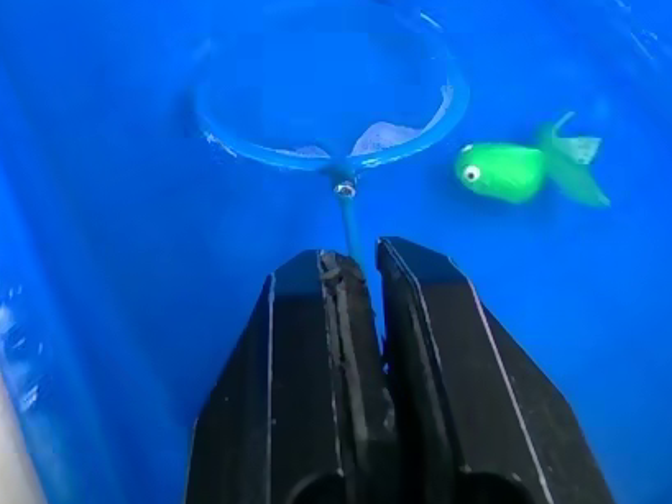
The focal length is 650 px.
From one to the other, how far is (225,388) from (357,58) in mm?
137

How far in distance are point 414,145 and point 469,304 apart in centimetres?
10.4

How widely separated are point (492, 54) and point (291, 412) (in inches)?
6.18

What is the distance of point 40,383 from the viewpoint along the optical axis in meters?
0.086

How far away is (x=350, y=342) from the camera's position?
0.233ft

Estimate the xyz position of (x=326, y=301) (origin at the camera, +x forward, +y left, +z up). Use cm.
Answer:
(7.6, 0.1, -0.6)

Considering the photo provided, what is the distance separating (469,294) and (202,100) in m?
0.118

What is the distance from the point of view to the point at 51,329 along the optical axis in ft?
0.297

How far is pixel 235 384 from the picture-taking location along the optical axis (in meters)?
0.066

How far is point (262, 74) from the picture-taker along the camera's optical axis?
0.177 metres

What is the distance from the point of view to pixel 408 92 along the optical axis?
180 millimetres

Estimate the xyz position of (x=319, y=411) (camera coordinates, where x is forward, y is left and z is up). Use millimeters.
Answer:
(62, 2, -15)

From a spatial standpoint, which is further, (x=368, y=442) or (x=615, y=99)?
(x=615, y=99)

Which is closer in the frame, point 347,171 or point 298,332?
point 298,332

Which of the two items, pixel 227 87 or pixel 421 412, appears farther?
pixel 227 87

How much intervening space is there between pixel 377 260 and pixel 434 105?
10.1 centimetres

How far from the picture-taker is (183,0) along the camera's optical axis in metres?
0.187

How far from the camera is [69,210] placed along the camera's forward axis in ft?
0.509

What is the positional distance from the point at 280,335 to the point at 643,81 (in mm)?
165

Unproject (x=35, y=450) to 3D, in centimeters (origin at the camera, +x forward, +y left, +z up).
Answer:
(8.3, 3.9, -2.6)

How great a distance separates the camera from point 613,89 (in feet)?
0.624
